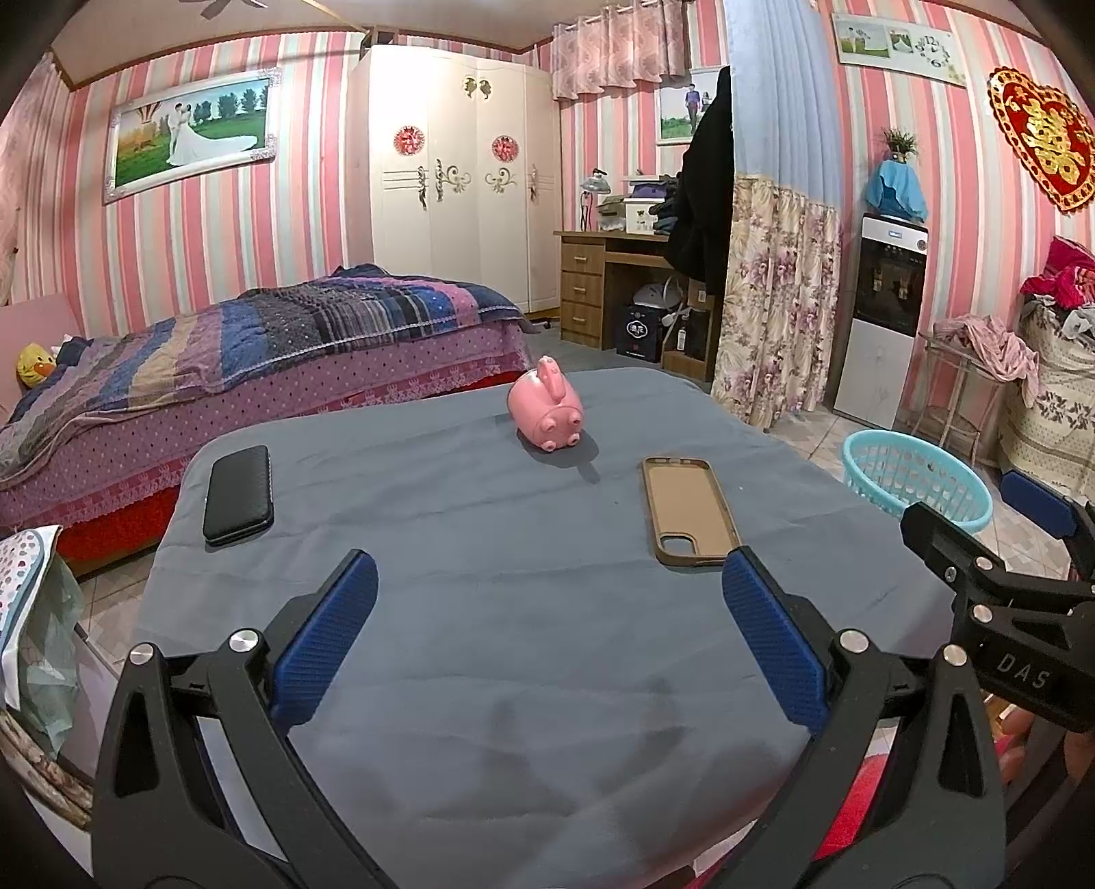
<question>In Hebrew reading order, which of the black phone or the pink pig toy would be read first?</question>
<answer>the pink pig toy</answer>
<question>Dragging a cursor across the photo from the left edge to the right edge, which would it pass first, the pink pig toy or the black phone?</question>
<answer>the black phone</answer>
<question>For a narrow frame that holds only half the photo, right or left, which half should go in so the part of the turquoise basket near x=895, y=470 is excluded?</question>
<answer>left</answer>
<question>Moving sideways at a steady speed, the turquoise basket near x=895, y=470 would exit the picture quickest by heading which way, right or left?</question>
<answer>right</answer>
